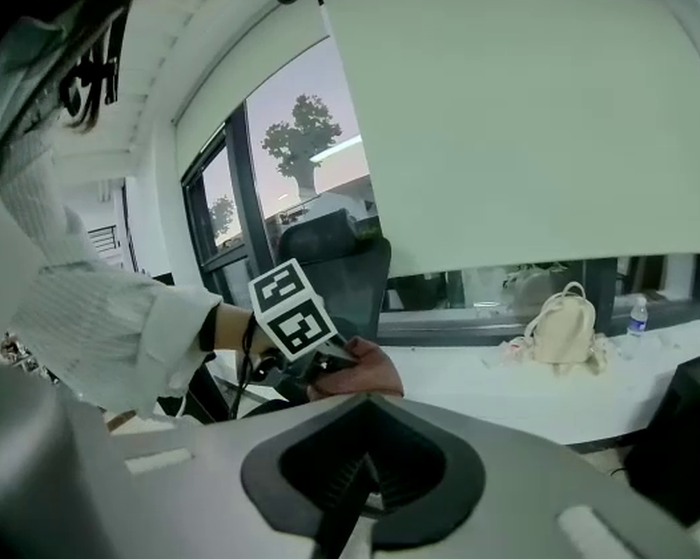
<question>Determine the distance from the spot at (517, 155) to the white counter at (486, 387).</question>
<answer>I get 756 millimeters.</answer>
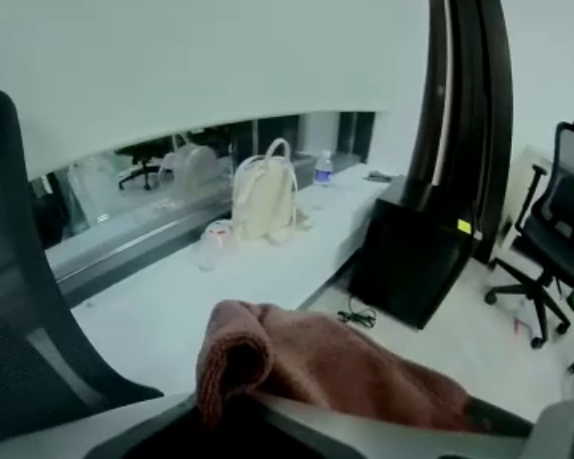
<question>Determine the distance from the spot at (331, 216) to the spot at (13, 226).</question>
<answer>I get 956 millimeters.</answer>
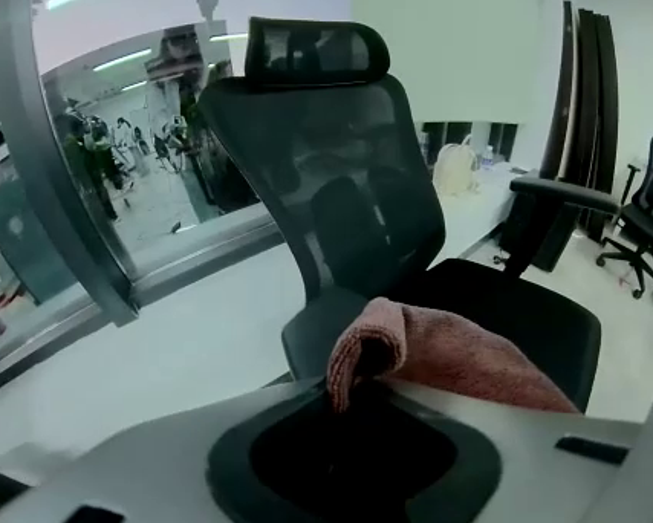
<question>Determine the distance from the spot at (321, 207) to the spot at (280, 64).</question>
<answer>I get 300 millimeters.</answer>
